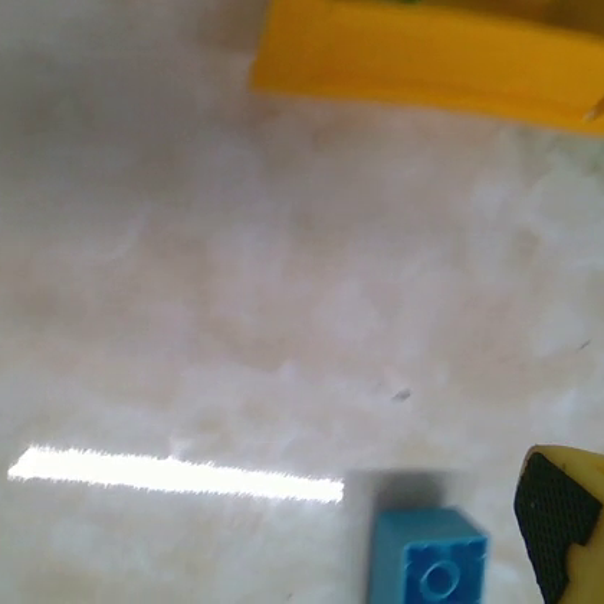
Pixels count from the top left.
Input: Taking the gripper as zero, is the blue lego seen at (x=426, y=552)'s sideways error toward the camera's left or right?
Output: right
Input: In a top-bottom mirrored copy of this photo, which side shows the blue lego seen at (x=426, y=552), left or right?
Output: right
